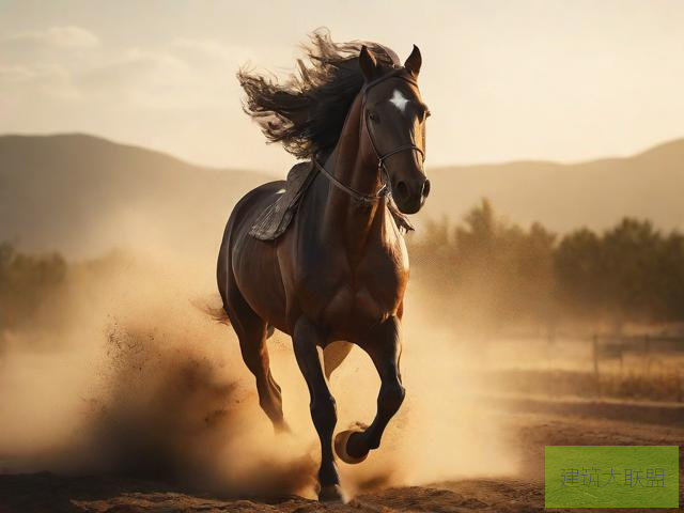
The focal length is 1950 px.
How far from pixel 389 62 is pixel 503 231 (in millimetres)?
59489

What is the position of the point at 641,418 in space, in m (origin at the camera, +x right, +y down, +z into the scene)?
(4.11, 2.22, 26.70)

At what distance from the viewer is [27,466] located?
15.8 meters

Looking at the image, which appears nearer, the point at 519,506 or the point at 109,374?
the point at 519,506

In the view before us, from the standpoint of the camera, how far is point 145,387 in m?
17.7

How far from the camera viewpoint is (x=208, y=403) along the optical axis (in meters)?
17.1

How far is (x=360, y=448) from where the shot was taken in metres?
12.4

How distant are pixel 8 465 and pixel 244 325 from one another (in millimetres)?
2298

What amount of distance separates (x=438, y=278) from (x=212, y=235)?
112 ft

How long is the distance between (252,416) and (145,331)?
2.95 metres

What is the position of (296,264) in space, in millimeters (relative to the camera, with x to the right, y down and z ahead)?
(-291, 51, 12477)

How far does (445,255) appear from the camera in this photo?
66.9 meters

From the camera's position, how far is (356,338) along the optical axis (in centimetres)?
1234

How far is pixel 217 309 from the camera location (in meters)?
18.8

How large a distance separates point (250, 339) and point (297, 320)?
4056mm

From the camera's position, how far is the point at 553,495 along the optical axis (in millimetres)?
13781

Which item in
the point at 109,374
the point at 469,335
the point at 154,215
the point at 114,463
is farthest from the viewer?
the point at 469,335

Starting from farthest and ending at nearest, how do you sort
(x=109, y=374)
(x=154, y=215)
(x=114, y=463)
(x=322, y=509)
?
1. (x=154, y=215)
2. (x=109, y=374)
3. (x=114, y=463)
4. (x=322, y=509)

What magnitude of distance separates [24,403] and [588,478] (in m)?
14.4

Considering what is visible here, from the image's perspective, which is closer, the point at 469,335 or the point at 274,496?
the point at 274,496

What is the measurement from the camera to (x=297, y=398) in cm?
1897

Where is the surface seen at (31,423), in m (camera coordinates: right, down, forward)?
(-3.59, 1.93, 22.50)

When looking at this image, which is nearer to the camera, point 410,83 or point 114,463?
point 410,83
